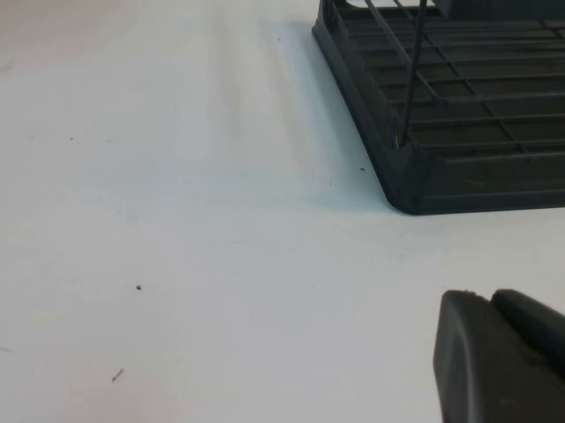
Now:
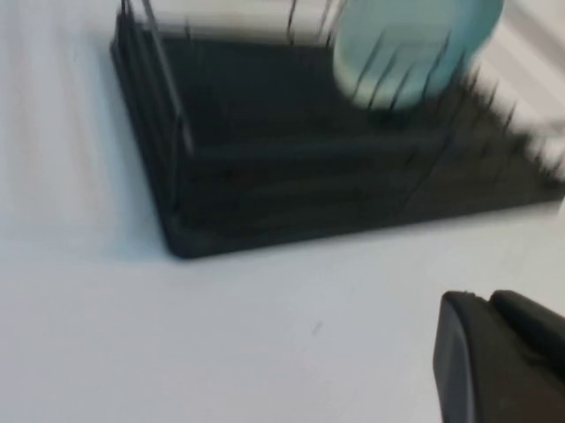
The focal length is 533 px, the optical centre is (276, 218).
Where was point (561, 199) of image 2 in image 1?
out of view
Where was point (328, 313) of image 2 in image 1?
out of view
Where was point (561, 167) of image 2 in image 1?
out of view
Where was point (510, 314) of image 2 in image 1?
on the gripper
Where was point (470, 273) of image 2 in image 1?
out of view
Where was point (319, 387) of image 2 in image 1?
out of view
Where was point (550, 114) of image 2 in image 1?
out of view
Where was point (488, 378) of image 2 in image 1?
on the gripper
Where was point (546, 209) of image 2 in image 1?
out of view
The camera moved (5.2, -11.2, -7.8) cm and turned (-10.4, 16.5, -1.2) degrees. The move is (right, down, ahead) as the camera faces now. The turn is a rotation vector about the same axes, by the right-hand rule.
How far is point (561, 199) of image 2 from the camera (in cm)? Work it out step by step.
In image 1: out of view, so can't triangulate
Depth: about 55.5 cm
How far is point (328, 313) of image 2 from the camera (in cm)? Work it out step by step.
In image 1: out of view, so can't triangulate
Depth: about 41.7 cm
